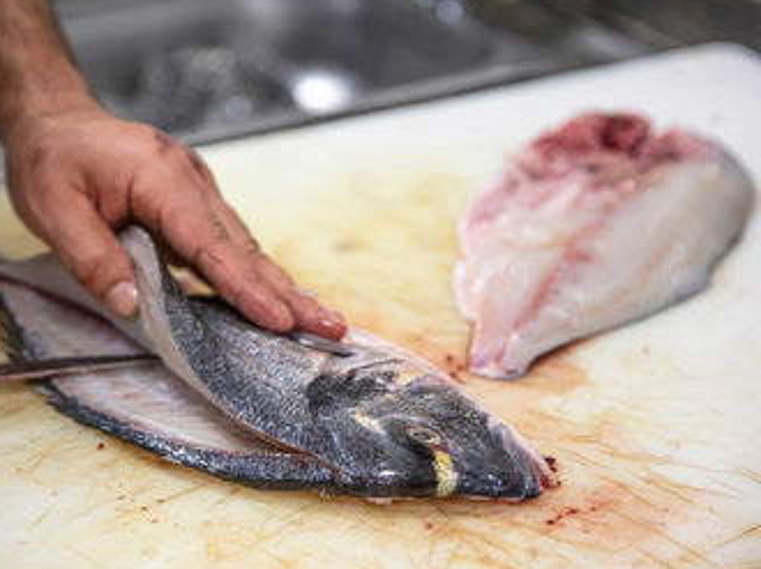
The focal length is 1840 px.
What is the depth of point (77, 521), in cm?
78.4
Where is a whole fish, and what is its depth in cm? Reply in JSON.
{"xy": [247, 388], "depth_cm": 81.4}
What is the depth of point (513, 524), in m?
0.78
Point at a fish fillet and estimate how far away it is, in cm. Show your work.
Pixel: (593, 236)
Endpoints: (462, 312), (729, 155)
Size in pixels = √((729 − 462)² + (312 − 155)²) = 310 px
Real size ≈ 16.0 cm
Depth = focal length × real size ÷ size in pixels = 1840 × 16.0 ÷ 310 = 95.0 cm
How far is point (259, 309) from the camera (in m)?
0.85
